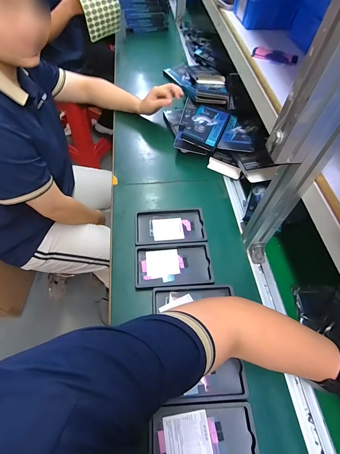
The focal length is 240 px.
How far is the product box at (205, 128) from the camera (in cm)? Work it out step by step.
Endpoints: (213, 108), (196, 145)
True size ≈ 11.3 cm
Apparent size = √((213 - 196)² + (145 - 108)²) = 41 px
Depth = focal length × true size / apparent size = 240 × 11.3 / 41 = 66.1 cm
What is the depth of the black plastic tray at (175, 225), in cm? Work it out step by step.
Endpoints: (136, 229), (204, 225)
True size ≈ 15.8 cm
Apparent size = √((204 - 136)² + (229 - 225)²) = 68 px
Depth = focal length × true size / apparent size = 240 × 15.8 / 68 = 55.8 cm
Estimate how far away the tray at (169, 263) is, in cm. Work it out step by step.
Endpoints: (136, 269), (210, 262)
True size ≈ 15.8 cm
Apparent size = √((210 - 136)² + (269 - 262)²) = 74 px
Depth = focal length × true size / apparent size = 240 × 15.8 / 74 = 51.2 cm
